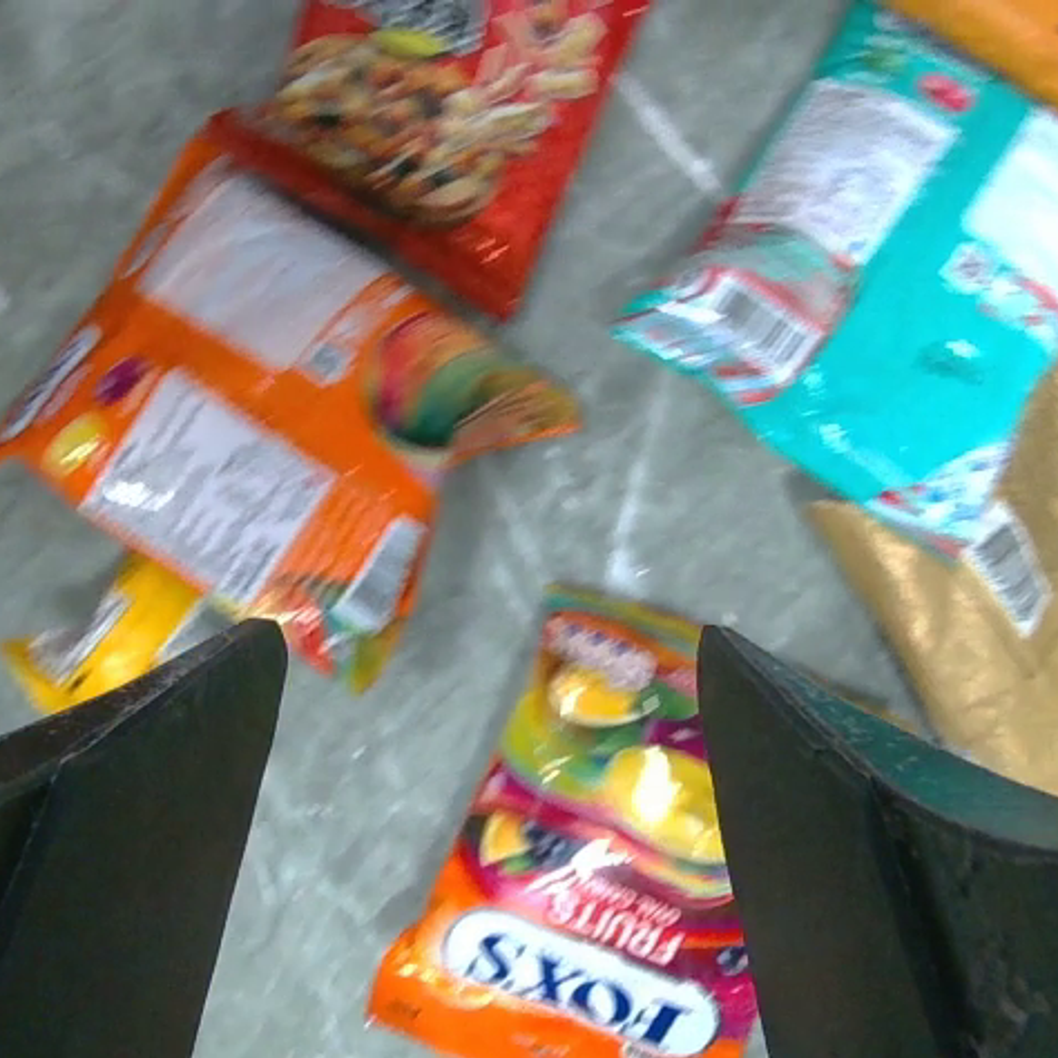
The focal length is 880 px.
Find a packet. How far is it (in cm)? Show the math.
Location: (427, 123)
Edges: (295, 38), (580, 162)
Size in the image = √((580 - 295)² + (162 - 38)²) = 311 px
Actual size ≈ 9.9 cm
Distance = focal length · actual size / size in the image = 880 · 9.9 / 311 = 28.0 cm
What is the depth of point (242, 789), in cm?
12.9
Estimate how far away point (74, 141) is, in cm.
31.5
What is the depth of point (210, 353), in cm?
27.0
